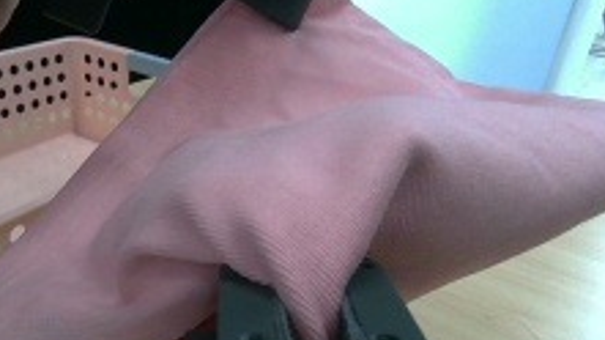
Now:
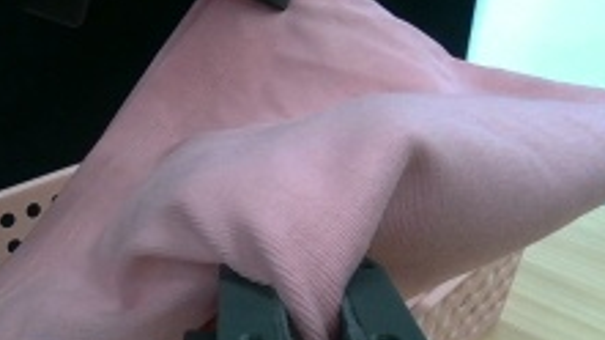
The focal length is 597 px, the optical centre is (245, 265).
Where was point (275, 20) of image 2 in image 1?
moved
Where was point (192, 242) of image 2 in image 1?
moved
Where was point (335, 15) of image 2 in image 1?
moved
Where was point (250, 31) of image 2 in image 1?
moved
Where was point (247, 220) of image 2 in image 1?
moved
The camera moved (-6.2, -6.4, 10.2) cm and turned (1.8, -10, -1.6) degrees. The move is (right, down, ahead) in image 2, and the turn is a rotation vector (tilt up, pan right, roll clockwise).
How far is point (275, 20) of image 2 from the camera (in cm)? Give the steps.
Same point in image 1: it moved, so can't triangulate
Depth ~ 19.2 cm
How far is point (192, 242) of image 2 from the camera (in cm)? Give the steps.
Same point in image 1: it moved, so can't triangulate
Depth ~ 9.5 cm
